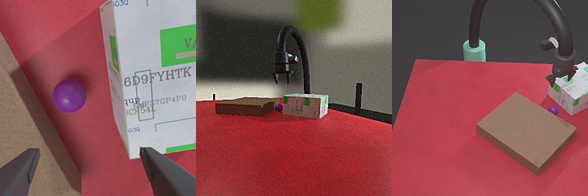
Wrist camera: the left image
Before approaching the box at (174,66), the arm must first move 6 centimetres right and 3 centimetres up.
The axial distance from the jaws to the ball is 9 centimetres.
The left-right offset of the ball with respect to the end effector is 2 centimetres left.
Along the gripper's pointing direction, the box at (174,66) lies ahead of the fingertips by 5 centimetres.
